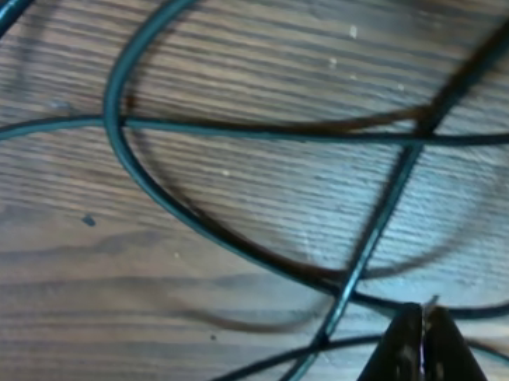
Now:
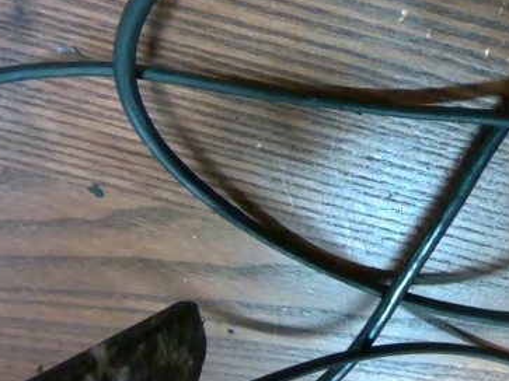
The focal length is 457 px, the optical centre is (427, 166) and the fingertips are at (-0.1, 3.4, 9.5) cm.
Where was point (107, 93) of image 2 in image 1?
[96, 138]
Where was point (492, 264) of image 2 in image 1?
[428, 259]
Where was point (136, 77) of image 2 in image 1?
[121, 124]
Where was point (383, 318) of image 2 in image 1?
[338, 314]
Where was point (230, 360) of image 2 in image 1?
[216, 364]
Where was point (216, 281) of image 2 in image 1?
[197, 292]
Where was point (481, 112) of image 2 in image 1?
[403, 135]
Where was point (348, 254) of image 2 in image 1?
[308, 259]
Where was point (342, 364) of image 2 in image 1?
[305, 357]
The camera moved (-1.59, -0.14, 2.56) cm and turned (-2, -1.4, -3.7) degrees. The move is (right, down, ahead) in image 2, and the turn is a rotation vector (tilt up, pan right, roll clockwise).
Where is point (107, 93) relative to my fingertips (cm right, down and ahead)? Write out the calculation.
In image 1: (96, 138)
Lens distortion: small
Without the rotation = (96, 138) rotated by (2, 1.4, 3.7) degrees = (115, 102)
Disparity in y = 102 - 93 = 9 px, too small to triangulate
Depth ≈ 11.6 cm
Right of the camera = (x - centre x) · depth / focal length = (107 - 427) · 11.6 / 457 = -8.1 cm
Down from the camera = (y - centre y) · depth / focal length = (93 - 166) · 11.6 / 457 = -1.9 cm
Offset = (right, down, depth) - fingertips = (-8.1, -1.9, 11.6) - (-0.1, 3.4, 9.5) = (-8.0, -5.3, 2.1) cm
Between the fingers? no
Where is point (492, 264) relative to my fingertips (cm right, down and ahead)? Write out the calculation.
In image 1: (428, 259)
Lens distortion: small
Without the rotation = (428, 259) rotated by (2, 1.4, 3.7) degrees = (434, 243)
Disparity in x = 434 - 492 = -58 px
Pixels from centre = 434 - 427 = 7 px
Depth = (focal length · move right - pixels from centre · move ahead) / disparity = (457 · (-1.59) - 7 · 2.56) / (-58) = (-726.63 - 17.92) / (-58) = -744.55 / (-58) = 12.8 cm
Right of the camera = (x - centre x) · depth / focal length = (492 - 427) · 12.8 / 457 = 1.8 cm
Down from the camera = (y - centre y) · depth / focal length = (264 - 166) · 12.8 / 457 = 2.7 cm
Offset = (right, down, depth) - fingertips = (1.8, 2.7, 12.8) - (-0.1, 3.4, 9.5) = (1.9, -0.7, 3.3) cm
Between the fingers? no
